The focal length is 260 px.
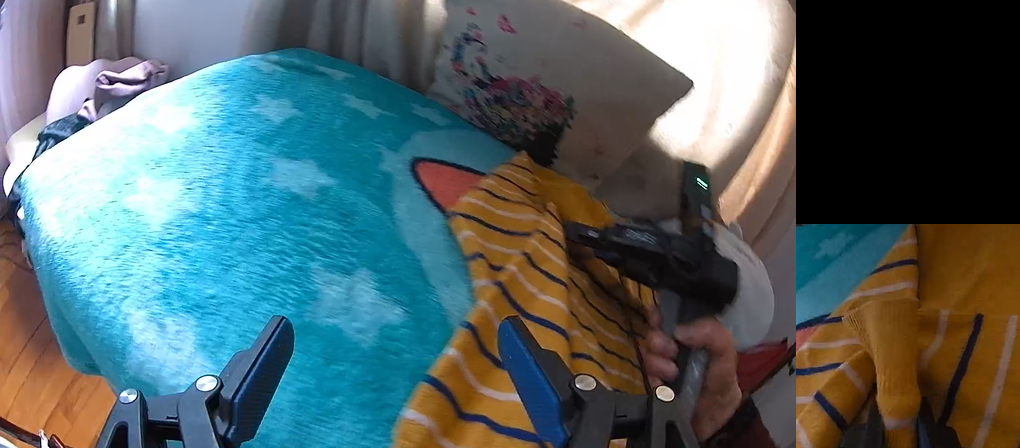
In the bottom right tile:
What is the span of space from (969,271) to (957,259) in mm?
16

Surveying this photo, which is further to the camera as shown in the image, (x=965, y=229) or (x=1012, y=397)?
(x=965, y=229)

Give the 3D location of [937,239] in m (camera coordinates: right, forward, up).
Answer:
(0.023, 0.193, 0.074)

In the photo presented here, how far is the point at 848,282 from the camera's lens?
23.8cm

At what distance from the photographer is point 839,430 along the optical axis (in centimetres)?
11.7

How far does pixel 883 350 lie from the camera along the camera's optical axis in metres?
0.119

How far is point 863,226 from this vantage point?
0.295 m

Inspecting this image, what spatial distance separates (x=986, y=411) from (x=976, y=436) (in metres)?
0.012

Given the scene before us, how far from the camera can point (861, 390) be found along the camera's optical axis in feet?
0.422

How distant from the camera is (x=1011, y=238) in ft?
0.535

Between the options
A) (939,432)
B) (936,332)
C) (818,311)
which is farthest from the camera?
(818,311)

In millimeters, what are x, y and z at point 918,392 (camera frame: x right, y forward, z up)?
(5, 112, -25)

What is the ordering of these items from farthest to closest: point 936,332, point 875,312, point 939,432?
point 936,332, point 875,312, point 939,432

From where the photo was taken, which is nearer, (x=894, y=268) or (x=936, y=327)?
(x=936, y=327)

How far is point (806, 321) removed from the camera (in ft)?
0.759

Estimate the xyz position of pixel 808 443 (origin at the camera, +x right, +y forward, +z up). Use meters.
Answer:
(-0.047, 0.111, -0.051)

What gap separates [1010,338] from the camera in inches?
5.03

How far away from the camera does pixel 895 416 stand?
4.13 inches

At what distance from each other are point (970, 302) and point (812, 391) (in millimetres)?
112

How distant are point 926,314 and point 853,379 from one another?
2.30 inches

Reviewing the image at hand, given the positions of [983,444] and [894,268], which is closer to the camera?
[983,444]

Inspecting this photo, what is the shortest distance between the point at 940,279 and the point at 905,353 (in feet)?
0.244
